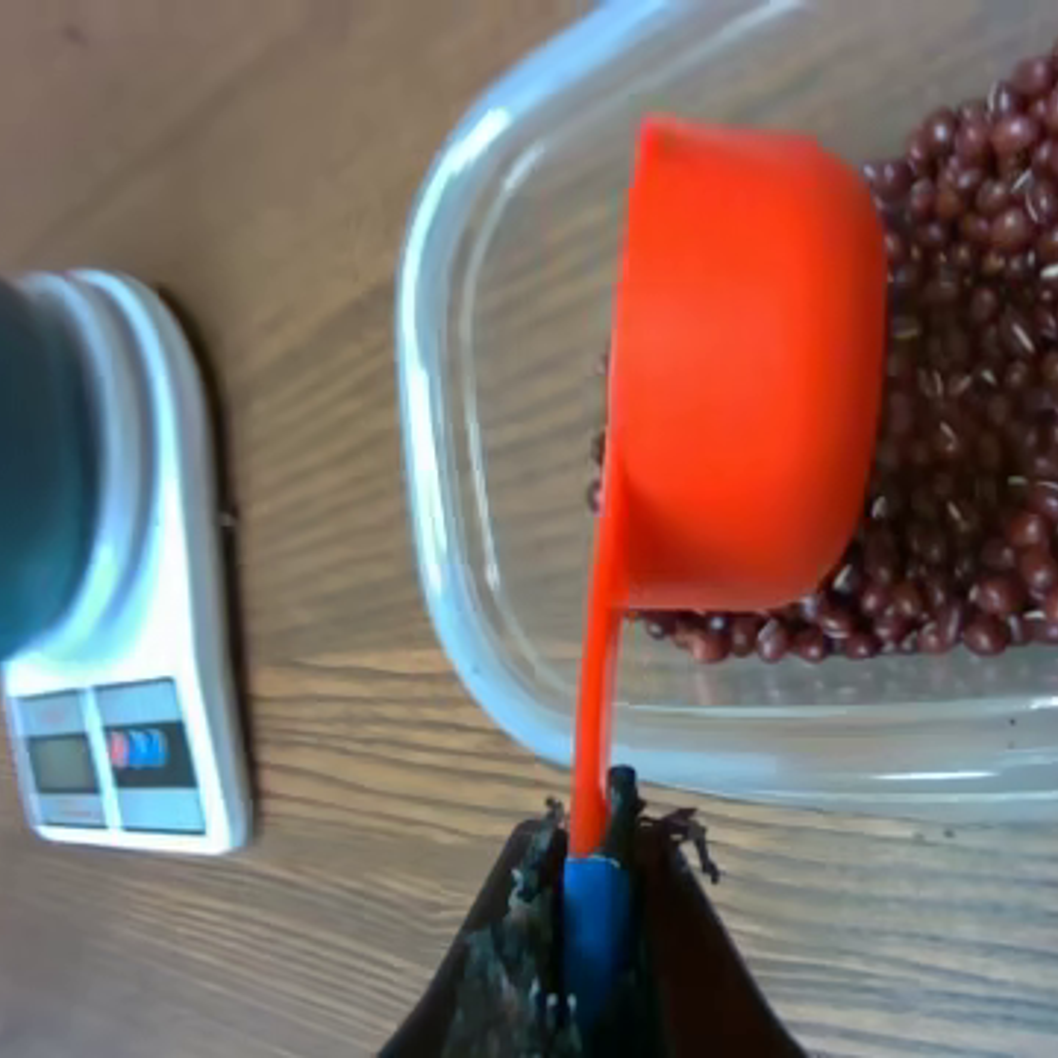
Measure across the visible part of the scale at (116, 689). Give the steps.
True size ≈ 21.2 cm
Opposite edges: (78, 273), (136, 849)
Apparent size = √((136 - 78)² + (849 - 273)²) = 579 px
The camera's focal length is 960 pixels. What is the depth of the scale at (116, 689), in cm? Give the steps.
Distance = focal length · true size / apparent size = 960 · 21.2 / 579 = 35.2 cm
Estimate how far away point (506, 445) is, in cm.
25.8
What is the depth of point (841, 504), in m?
0.11
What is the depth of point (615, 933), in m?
0.07
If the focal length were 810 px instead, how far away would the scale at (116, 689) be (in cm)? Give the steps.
Distance = focal length · true size / apparent size = 810 · 21.2 / 579 = 29.7 cm
